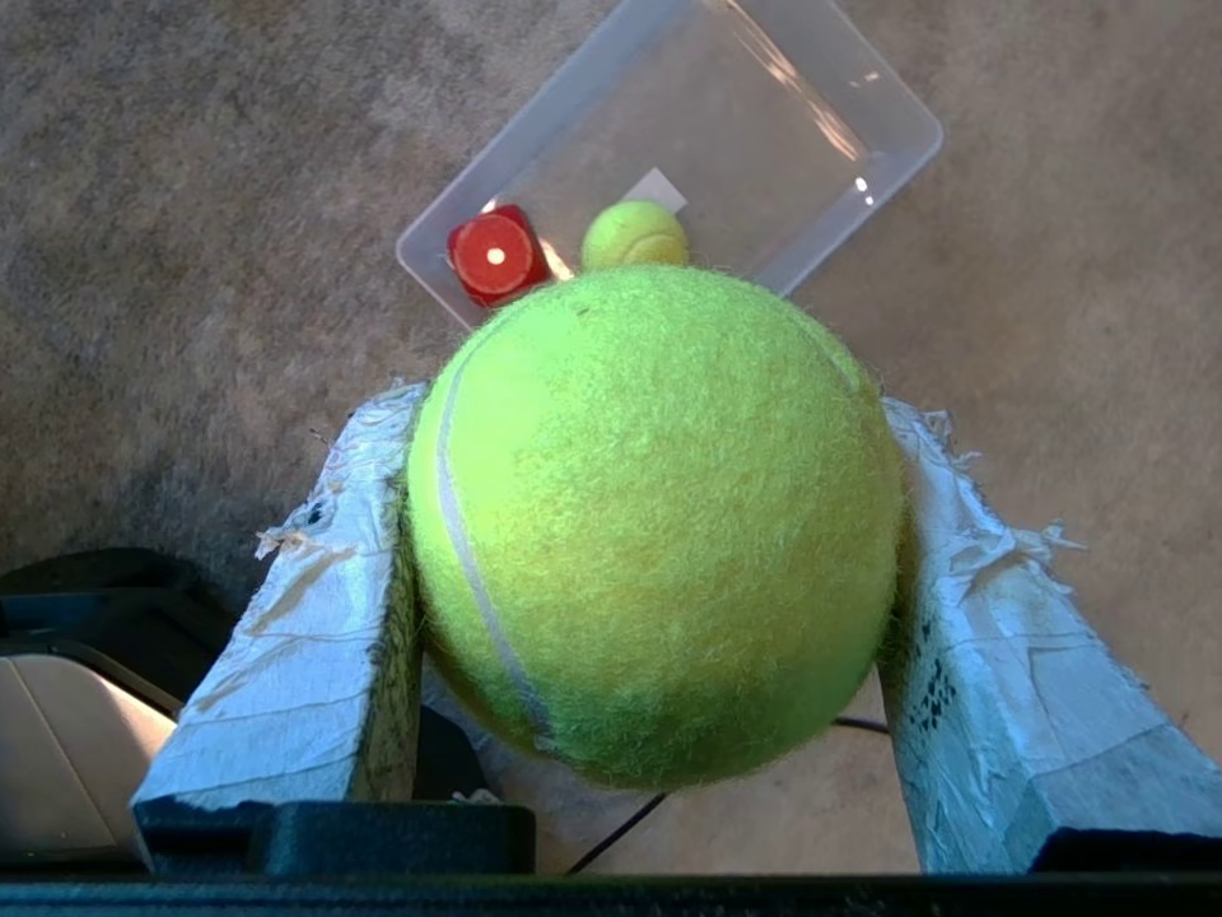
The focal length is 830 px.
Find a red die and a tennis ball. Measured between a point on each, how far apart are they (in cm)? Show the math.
Red die: pixel (498, 263), depth: about 48.7 cm
Tennis ball: pixel (634, 233), depth: about 47.3 cm
Offset across the image: about 8.1 cm
Depth offset = 48.7 - 47.3 = 1.4 cm
Distance = sqrt(offset across the image^2 + depth offset^2) = sqrt(8.1^2 + 1.4^2) = 8.2 cm
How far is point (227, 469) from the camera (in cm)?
57.1
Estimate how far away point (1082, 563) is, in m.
0.581
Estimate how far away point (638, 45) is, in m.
0.511
